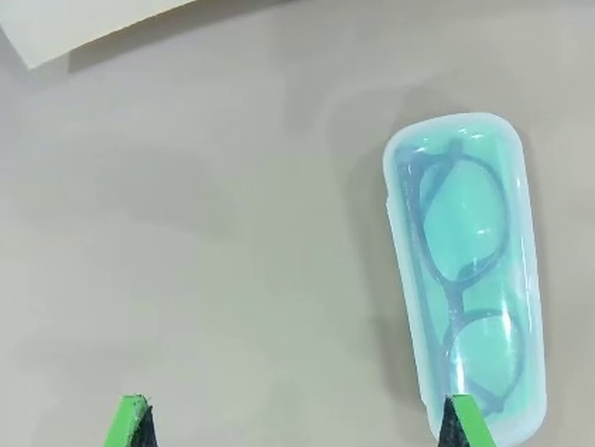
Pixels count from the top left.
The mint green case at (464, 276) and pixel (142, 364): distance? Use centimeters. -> Looks like 18.0 centimeters.
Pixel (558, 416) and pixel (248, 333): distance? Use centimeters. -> Looks like 18.1 centimeters.
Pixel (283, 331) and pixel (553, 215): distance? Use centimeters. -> Looks like 14.8 centimeters.
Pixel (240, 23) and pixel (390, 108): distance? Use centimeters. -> Looks like 8.1 centimeters.
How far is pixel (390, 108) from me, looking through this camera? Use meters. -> About 0.229 meters.
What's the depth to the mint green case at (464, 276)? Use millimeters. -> Approximately 221 millimeters.
